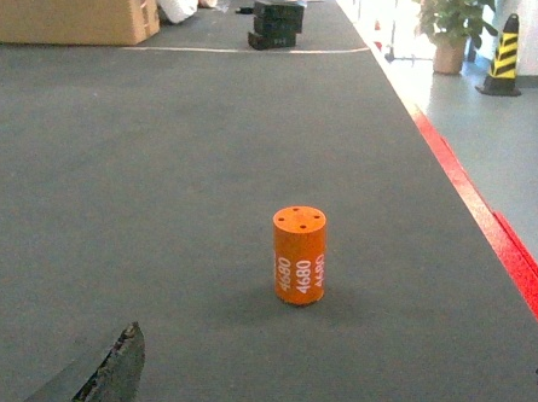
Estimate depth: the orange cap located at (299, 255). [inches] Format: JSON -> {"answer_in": 16.0}
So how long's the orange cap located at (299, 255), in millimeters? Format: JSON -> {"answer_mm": 89}
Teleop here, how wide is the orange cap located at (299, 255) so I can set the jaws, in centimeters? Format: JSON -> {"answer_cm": 4.4}
